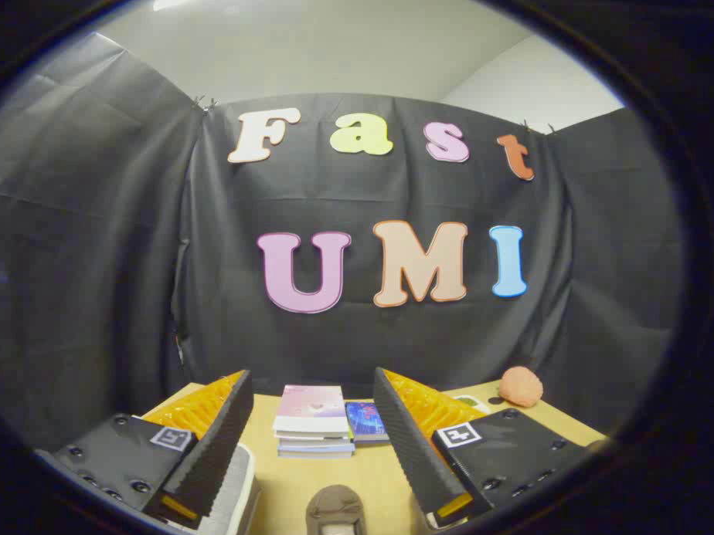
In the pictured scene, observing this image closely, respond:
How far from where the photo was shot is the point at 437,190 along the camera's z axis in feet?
2.915

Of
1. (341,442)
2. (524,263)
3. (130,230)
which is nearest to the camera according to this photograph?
(341,442)

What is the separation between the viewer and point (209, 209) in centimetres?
80.2

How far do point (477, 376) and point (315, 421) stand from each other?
0.727 m

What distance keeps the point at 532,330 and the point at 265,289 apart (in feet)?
3.558

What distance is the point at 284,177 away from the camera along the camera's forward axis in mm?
845

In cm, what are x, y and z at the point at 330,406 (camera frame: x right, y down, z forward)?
(-5.4, 39.3, 53.6)

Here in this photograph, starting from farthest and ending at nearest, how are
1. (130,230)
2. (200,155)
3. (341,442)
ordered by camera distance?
1. (200,155)
2. (130,230)
3. (341,442)

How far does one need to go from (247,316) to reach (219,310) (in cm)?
10.8

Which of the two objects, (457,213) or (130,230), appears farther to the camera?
(457,213)

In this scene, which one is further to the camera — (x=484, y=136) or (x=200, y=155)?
(x=484, y=136)

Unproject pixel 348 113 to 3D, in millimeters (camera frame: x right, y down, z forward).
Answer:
(-10, -739, 879)

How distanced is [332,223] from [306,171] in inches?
9.76

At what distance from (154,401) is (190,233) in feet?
2.432

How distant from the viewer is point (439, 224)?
0.881 metres

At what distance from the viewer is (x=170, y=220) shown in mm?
723

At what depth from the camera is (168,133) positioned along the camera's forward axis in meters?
0.605

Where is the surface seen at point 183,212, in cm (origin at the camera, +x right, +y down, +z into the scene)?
(-65.0, -25.0, 78.1)

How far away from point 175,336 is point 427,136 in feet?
4.452

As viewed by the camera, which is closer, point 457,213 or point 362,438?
point 362,438

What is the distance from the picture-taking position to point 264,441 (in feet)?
1.465

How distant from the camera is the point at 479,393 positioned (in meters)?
0.723

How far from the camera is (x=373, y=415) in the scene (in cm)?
53.5
